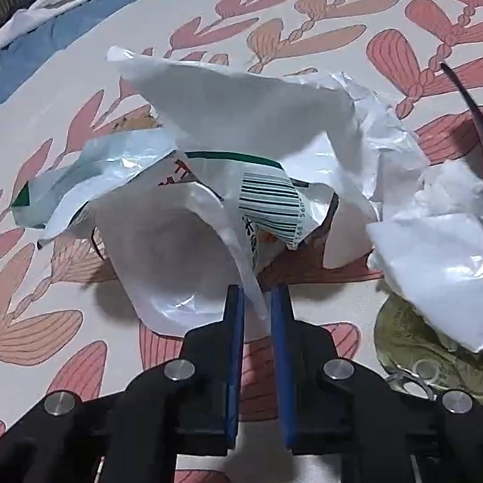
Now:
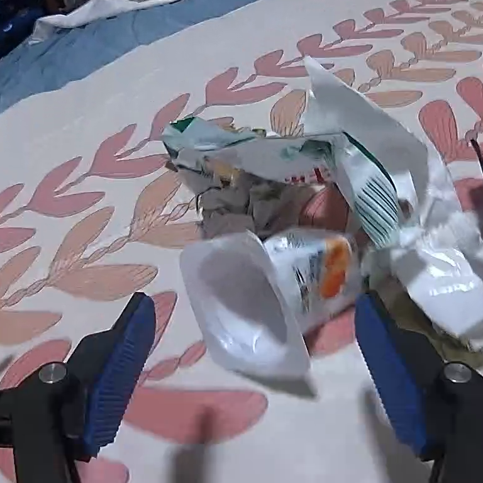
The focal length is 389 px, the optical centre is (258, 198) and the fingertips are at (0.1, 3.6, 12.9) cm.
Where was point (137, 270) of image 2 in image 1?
[62, 319]
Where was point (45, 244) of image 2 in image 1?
out of view
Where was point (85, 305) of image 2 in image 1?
[16, 373]
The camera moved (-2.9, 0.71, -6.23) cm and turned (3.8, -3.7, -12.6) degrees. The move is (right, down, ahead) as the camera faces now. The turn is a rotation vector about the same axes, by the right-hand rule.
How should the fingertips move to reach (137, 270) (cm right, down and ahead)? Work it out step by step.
Same point in image 1: (62, 319)
Lens distortion: too large to triangulate
Depth ~ 26.2 cm
Right of the camera ~ -8.5 cm
Down from the camera ~ 5.1 cm
From the fingertips = (right, down, depth) - fingertips = (-8.5, 5.1, 26.2) - (0.1, 3.6, 12.9) = (-8.6, 1.5, 13.3) cm
Would the fingertips close on that exact spot? no
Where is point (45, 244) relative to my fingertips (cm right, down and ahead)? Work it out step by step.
Same point in image 1: out of view, so can't triangulate
Depth ~ 29.9 cm
Right of the camera ~ -18.4 cm
Down from the camera ~ 4.0 cm
From the fingertips = (right, down, depth) - fingertips = (-18.4, 4.0, 29.9) - (0.1, 3.6, 12.9) = (-18.5, 0.4, 17.0) cm
Would the fingertips close on that exact spot? no
